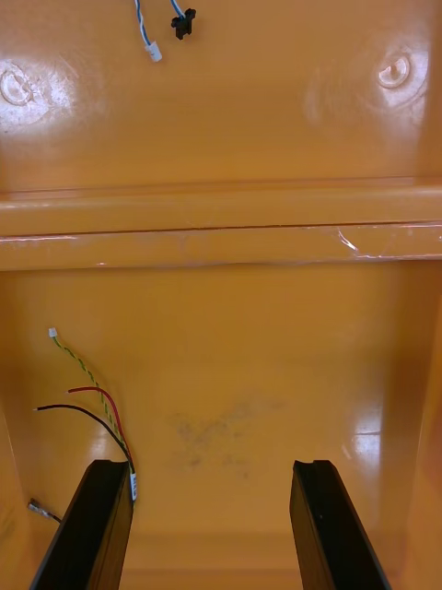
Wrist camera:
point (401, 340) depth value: 23.9cm
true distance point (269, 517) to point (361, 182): 25.5cm
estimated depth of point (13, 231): 16.0cm
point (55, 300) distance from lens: 23.6cm
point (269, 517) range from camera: 28.4cm
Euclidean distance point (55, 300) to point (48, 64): 13.6cm
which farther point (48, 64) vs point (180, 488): point (180, 488)
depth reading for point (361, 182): 20.8cm
